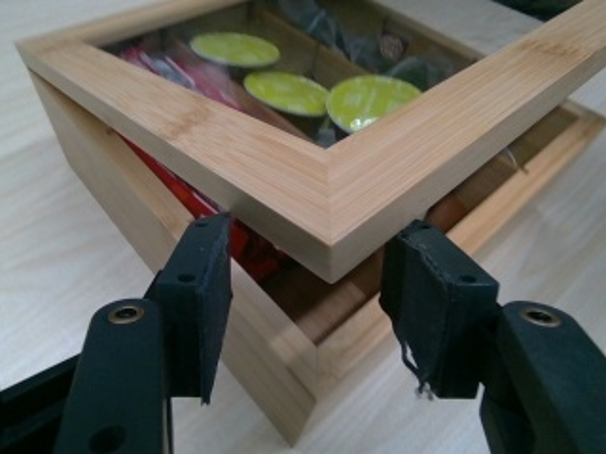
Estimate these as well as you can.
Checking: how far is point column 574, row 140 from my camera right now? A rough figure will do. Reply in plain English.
Roughly 9 in.
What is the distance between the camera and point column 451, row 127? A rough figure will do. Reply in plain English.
It's roughly 4 in from the lens.
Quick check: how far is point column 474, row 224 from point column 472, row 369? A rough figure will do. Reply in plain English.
I'd say 4 in.
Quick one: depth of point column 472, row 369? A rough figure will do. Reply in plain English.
3 in or so.
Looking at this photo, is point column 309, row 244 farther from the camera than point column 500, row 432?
yes
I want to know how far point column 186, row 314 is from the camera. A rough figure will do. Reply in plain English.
Roughly 3 in from the viewpoint.
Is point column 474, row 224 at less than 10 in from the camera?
yes
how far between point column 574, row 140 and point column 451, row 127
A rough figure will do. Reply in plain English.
They're about 6 in apart.
